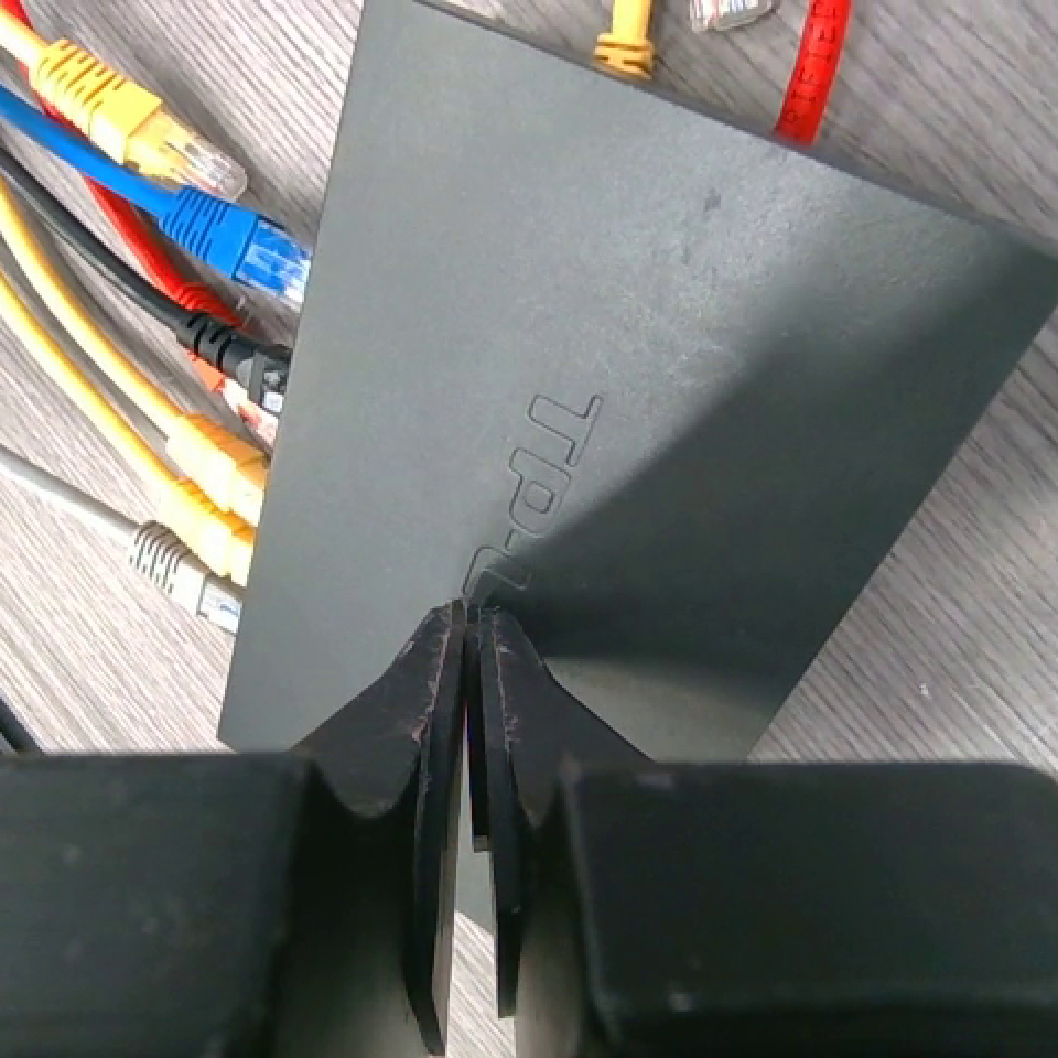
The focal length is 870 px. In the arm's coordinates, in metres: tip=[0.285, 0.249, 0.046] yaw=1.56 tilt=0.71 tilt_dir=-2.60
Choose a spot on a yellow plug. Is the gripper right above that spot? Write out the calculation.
Yellow plug: pixel (117, 115)
Going straight down, the gripper lands at: (542, 572)
Offset right in the picture ≈ -0.085 m
Offset up in the picture ≈ 0.090 m
Picture right, in the arm's axes = (cos(yaw), sin(yaw)) = (cos(1.56), sin(1.56)) = (0.011, 1.000)
Picture up, in the arm's axes = (-sin(yaw), cos(yaw)) = (-1.000, 0.011)
Move = offset right × picture right + offset up × picture up = -0.085 × (0.011, 1.000) + 0.090 × (-1.000, 0.011) = (-0.091, -0.084) m
Target = tip + move = (0.285, 0.249) + (-0.091, -0.084) = (0.194, 0.165) m
Length of the move = √((-0.091)² + (-0.084)²) = 0.124 m
Lined up (within 0.02 m)? 0.124 ≥ 0.02, so no
